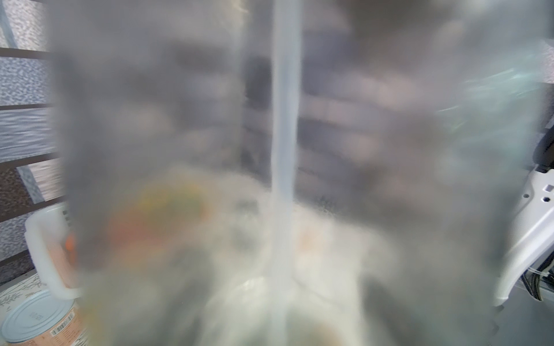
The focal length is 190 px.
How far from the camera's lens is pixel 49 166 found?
1.326 ft
